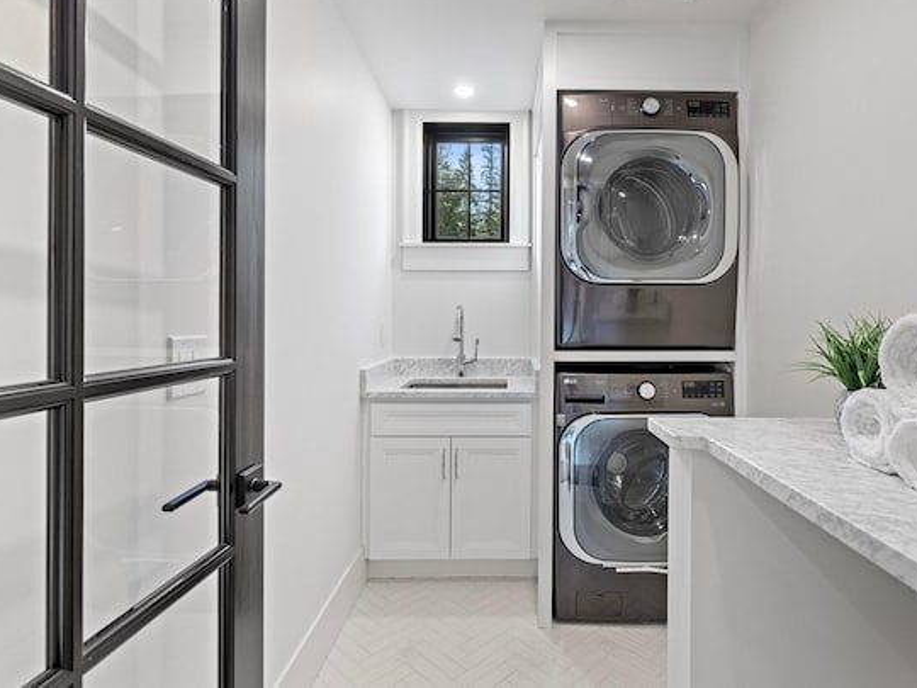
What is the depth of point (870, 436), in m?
0.913
